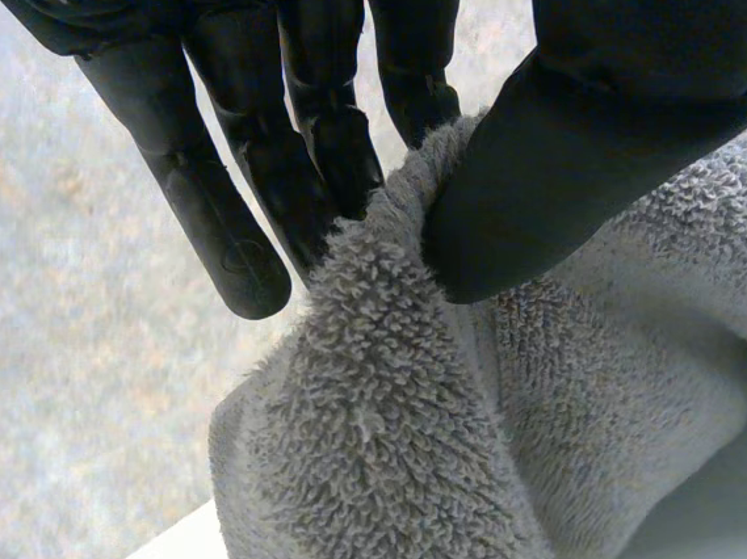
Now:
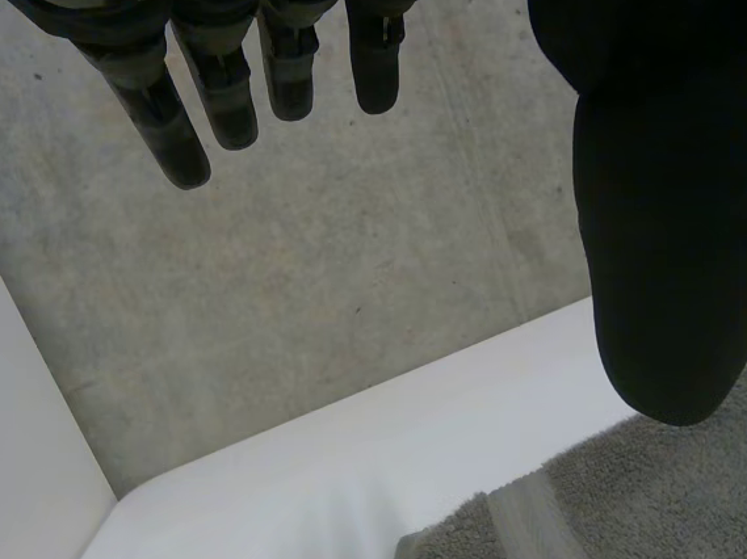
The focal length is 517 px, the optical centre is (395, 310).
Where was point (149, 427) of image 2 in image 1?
[38, 558]
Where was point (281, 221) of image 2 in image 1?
[148, 318]
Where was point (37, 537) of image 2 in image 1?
out of view
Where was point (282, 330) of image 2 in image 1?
[170, 424]
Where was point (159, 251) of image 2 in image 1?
[19, 374]
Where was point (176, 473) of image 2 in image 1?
out of view
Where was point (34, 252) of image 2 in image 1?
out of view
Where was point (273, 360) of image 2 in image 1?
[165, 456]
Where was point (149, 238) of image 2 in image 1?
[4, 363]
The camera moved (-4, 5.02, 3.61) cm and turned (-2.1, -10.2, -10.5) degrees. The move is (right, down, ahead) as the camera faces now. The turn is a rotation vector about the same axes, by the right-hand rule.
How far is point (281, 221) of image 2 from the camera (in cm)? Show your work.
Match in image 1: (148, 318)
Lens distortion: small
With the camera's turn undone = (148, 318) rotated by (2.1, 10.2, 10.5) degrees = (257, 265)
Shift in y = 265 - 221 = 44 px
Pixels from centre = 265 - 310 = -45 px
Depth = (focal length * move down - pixels from centre * move ahead) / shift = (517 * 5.02 - (-45) * 3.61) / 44 = (2595.34 - (-162.45)) / 44 = 2757.79 / 44 = 62.7 cm
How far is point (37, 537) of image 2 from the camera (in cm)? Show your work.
Match in image 1: out of view, so can't triangulate
Estimated depth ~ 45.5 cm
